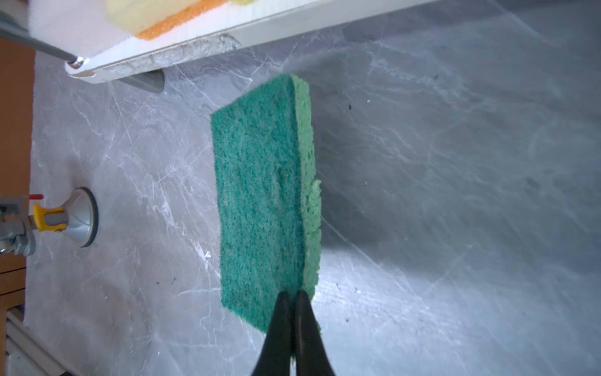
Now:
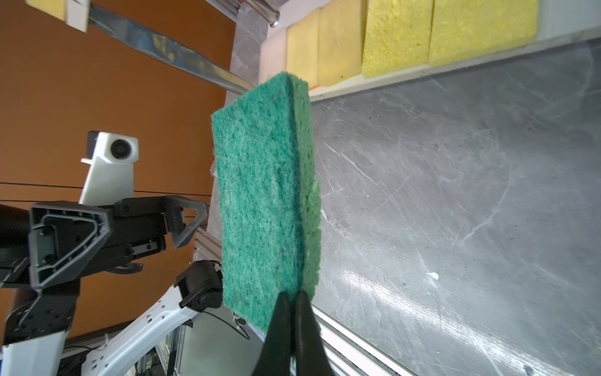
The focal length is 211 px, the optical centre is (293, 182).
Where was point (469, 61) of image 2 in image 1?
out of view
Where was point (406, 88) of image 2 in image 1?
[440, 35]
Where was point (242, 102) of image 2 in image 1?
moved
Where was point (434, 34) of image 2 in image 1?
out of view
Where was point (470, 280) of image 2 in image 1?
out of view
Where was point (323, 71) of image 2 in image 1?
out of view
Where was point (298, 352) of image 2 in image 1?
on the gripper
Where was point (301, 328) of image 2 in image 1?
on the gripper
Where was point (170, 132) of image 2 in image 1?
out of view
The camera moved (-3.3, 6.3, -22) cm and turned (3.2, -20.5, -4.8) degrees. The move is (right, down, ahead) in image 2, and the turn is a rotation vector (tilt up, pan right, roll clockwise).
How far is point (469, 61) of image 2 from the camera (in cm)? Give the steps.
Match in image 1: out of view, so can't triangulate
Depth by eye: about 21.5 cm
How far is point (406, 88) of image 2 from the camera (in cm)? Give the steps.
Match in image 1: (440, 35)
Lens distortion: small, but non-square pixels can throw off triangulation
Depth by eye: about 31.1 cm
